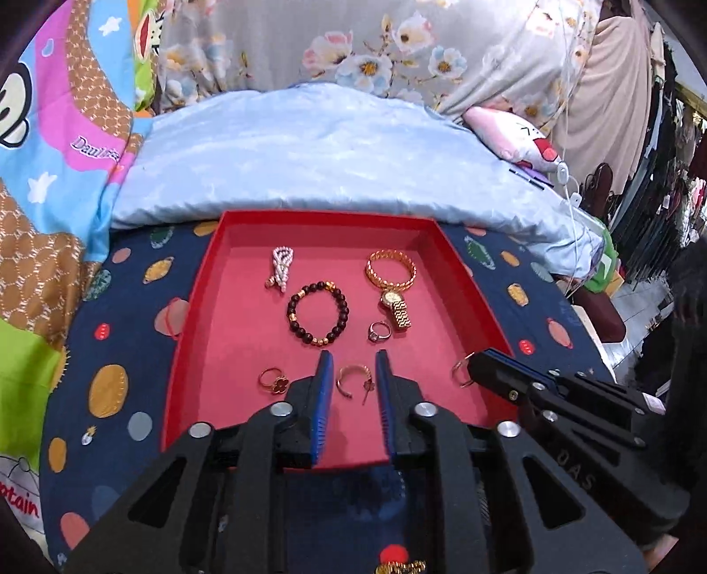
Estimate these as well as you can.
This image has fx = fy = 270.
<question>is pixel (562, 150) behind pixel (199, 417) depth-wise
Yes or no?</question>
<answer>yes</answer>
<question>How far away does the red tray at pixel (195, 318) sit from the point where this was shot? (in centimeters) Digits only.</question>
<answer>17.6</answer>
<question>Quick one: depth of pixel (203, 164)? (in centimeters) Digits only.</question>
<answer>34.9</answer>
<question>Distance from camera to pixel (216, 383): does it exceed 43 cm? Yes or no?</question>
<answer>no</answer>
<question>How far back from pixel (520, 398) is pixel (562, 281) along the optical axis? (in centimeters) Digits only.</question>
<answer>41.3</answer>
